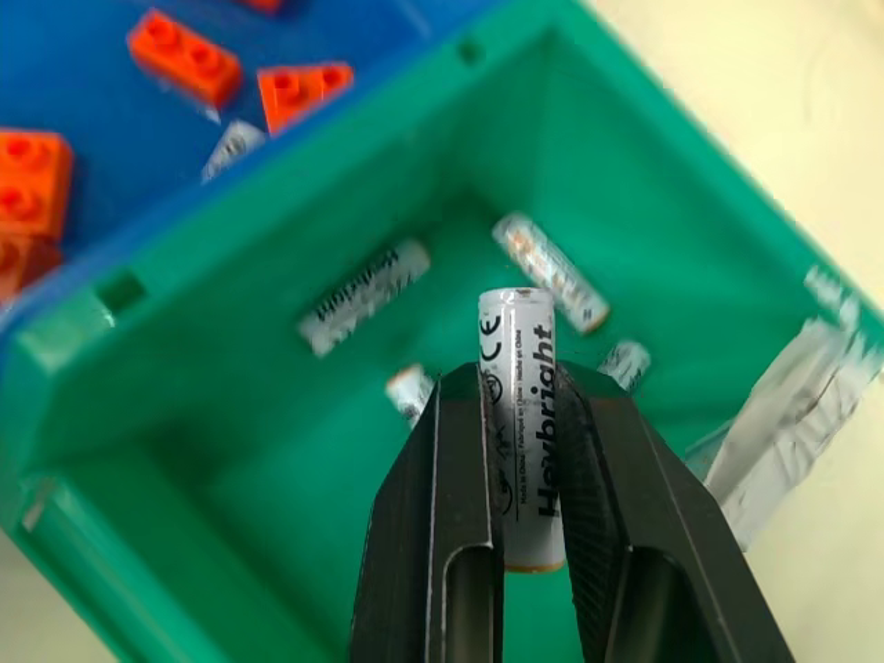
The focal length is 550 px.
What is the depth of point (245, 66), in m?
0.190
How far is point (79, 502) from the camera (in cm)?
10.6
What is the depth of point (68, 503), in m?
0.105
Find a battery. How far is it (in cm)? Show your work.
Location: (520, 415)
Opposite edges: (514, 289), (527, 570)
Size in the image = sqrt((527 - 514)^2 + (570 - 289)^2) = 281 px
Real size: about 4.5 cm
Distance = focal length * real size / size in the image = 550 * 4.5 / 281 = 8.8 cm
